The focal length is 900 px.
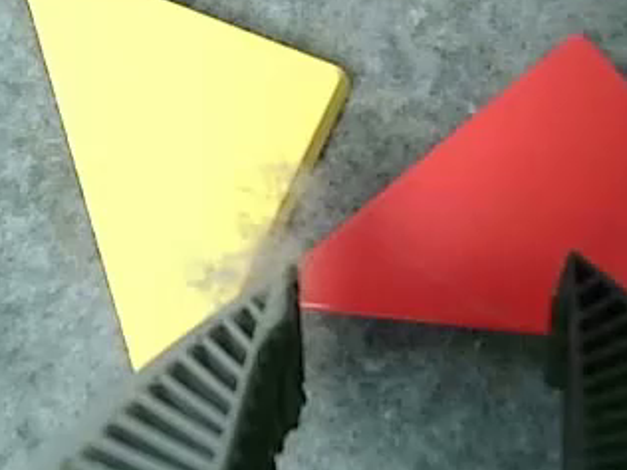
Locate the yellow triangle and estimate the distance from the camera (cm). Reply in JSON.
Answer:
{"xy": [177, 147], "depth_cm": 14.0}

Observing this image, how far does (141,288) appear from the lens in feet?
0.452

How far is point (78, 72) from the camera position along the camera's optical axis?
0.472ft

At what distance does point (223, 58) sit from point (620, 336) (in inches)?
2.88

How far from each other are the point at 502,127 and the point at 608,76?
0.017 metres

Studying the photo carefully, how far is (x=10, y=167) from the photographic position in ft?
0.486

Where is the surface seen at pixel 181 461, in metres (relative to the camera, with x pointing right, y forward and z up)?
(-0.013, 0.092, -0.022)

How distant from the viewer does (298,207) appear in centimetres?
14.4

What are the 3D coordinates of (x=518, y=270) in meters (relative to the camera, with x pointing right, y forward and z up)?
(0.030, 0.129, -0.005)

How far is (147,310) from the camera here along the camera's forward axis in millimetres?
137

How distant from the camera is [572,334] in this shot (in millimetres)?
104

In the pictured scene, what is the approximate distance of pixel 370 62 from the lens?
14.4 cm

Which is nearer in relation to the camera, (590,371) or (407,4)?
(590,371)

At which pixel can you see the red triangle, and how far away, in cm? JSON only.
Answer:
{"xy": [570, 205], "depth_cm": 12.9}

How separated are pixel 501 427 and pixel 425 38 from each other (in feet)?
0.202

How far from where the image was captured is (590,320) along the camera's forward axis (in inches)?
4.16

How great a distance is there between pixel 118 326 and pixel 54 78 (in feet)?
0.132
